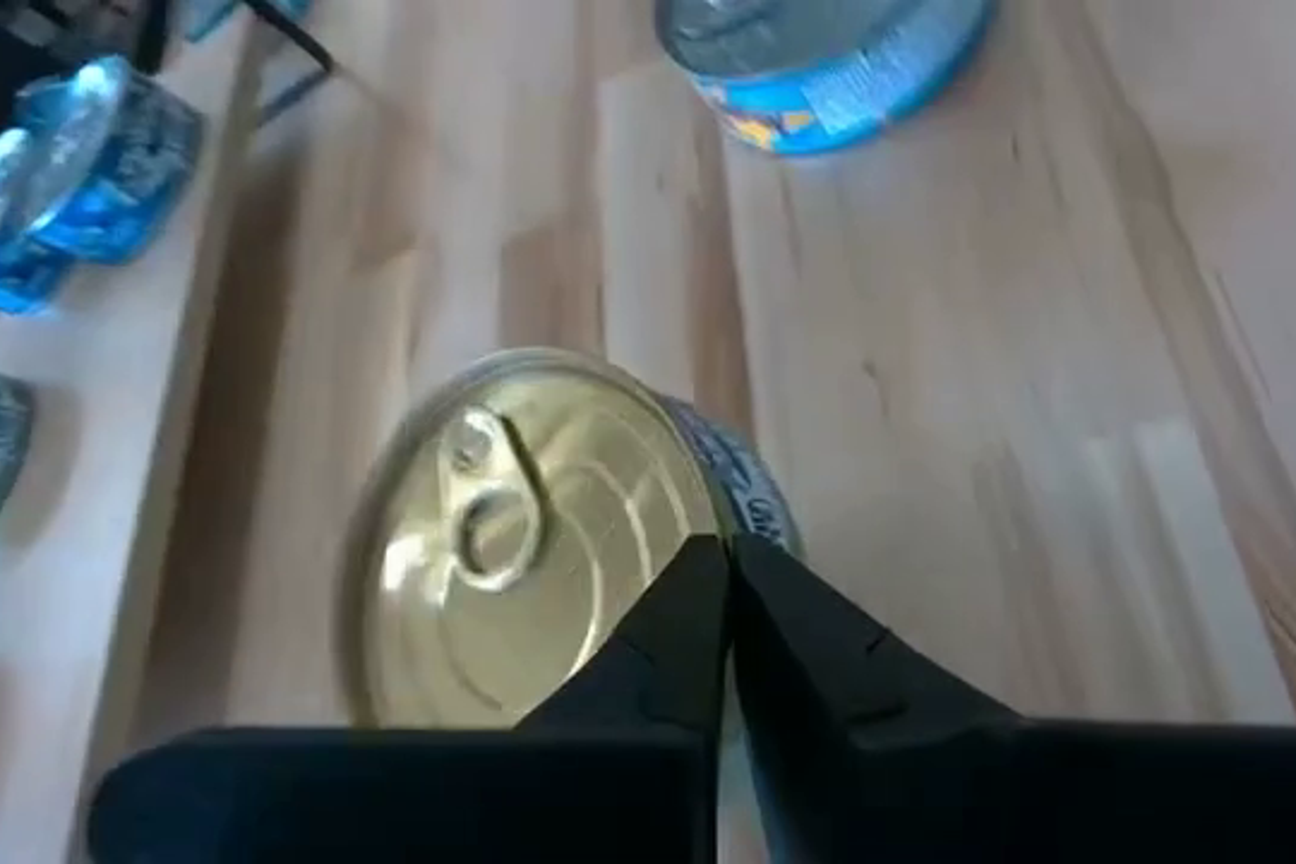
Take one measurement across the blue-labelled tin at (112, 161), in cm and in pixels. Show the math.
Actual span ≈ 7.9 cm
Opposite edges: (68, 250), (153, 80)
Apparent span = √((153 - 68)² + (250 - 80)²) = 190 px
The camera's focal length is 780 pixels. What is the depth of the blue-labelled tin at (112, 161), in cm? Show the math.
Distance from the camera = focal length · actual span / apparent span = 780 · 7.9 / 190 = 32.4 cm
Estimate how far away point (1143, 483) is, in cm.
14.6
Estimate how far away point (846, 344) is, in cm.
18.8
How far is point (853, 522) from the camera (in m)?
0.17
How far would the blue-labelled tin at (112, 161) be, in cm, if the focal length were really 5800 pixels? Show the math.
Distance from the camera = focal length · actual span / apparent span = 5800 · 7.9 / 190 = 241.2 cm
